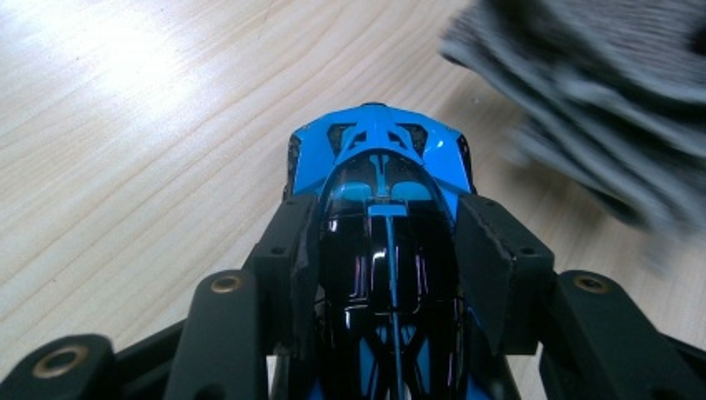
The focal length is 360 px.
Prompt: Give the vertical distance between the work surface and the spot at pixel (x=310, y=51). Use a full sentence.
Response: Measured up from the work surface, the spot at pixel (x=310, y=51) is at 0.0 centimeters.

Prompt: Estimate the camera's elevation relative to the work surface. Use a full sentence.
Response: The camera is 12.9 centimeters above the work surface.

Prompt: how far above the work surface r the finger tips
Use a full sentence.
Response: To bring its tips level with the work surface, the hand must descend 2.8 centimeters.

